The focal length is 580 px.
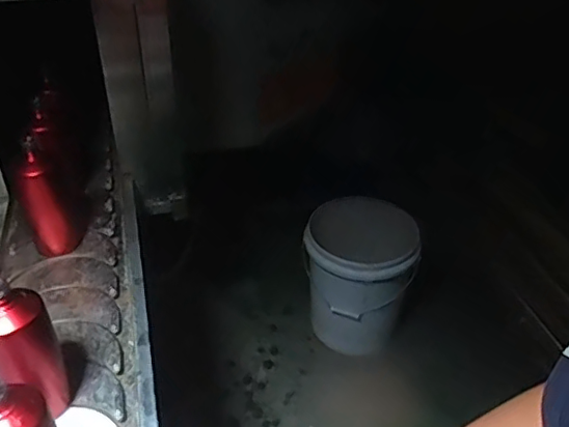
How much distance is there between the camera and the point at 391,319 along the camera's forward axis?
5.015 ft

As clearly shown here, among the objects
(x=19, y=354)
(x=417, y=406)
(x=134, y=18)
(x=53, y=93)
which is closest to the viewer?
(x=19, y=354)

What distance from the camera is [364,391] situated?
1553 mm

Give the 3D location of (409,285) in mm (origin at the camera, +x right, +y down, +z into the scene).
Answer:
(322, 186, 1497)

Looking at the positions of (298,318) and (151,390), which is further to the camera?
(298,318)

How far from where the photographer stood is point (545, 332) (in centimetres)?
139.4

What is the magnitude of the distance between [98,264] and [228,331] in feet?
2.505

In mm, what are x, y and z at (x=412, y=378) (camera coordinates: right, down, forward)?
(337, 435, 1527)

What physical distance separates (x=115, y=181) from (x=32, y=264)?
24.3 centimetres

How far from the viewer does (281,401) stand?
61.12 inches

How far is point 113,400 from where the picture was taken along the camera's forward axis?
0.757 metres

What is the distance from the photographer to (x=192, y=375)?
4.991 feet

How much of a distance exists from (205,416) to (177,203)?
1.913 feet

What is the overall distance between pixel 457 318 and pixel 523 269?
0.329 metres

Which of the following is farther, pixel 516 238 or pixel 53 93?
pixel 516 238

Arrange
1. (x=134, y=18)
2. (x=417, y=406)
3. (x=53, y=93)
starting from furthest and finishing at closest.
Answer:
1. (x=417, y=406)
2. (x=53, y=93)
3. (x=134, y=18)

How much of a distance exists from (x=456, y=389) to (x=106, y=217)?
964mm

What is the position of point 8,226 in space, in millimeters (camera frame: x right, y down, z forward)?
(-482, 23, 1017)

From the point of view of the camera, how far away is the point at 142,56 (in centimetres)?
105.3

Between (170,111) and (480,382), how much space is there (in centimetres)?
98.0

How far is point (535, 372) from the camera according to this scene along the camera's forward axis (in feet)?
4.410

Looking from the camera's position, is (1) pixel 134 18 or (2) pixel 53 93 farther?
(2) pixel 53 93

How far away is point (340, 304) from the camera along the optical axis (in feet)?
5.127
